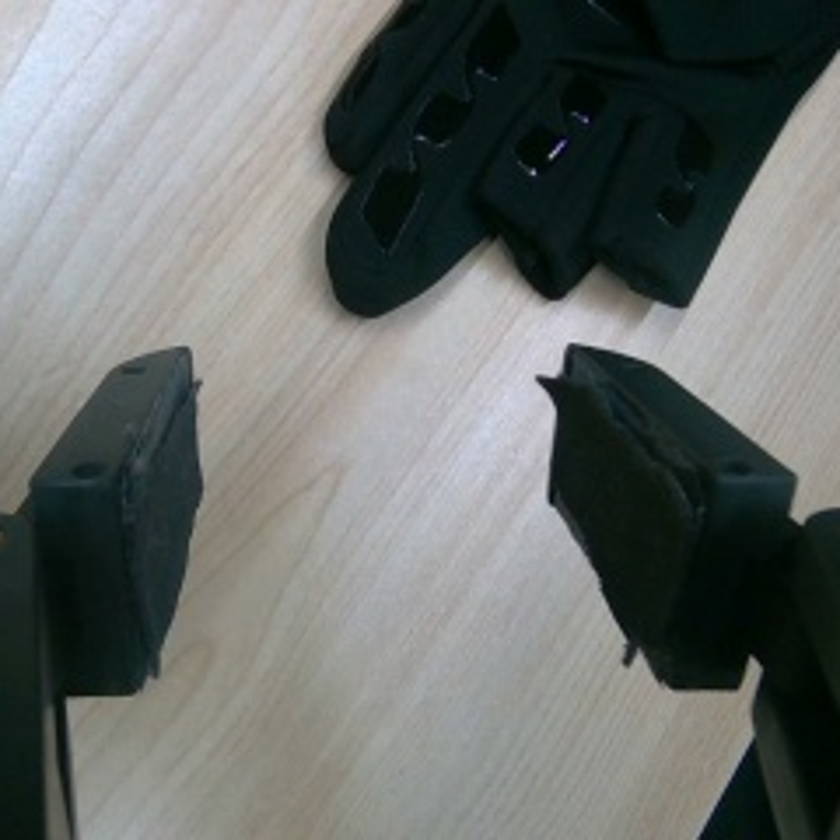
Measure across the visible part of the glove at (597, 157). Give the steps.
Physical size ≈ 11.0 cm
Edges: (330, 157), (764, 157)
Size in pixels = 764 - 330 = 434 px
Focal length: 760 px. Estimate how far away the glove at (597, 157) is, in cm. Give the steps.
Distance from the camera = focal length * physical size / size in pixels = 760 * 11.0 / 434 = 19.3 cm
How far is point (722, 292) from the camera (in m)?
0.20
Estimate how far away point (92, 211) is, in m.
0.17
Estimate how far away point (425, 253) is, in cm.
17.3
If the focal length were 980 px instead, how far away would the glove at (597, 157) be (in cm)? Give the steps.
Distance from the camera = focal length * physical size / size in pixels = 980 * 11.0 / 434 = 24.8 cm
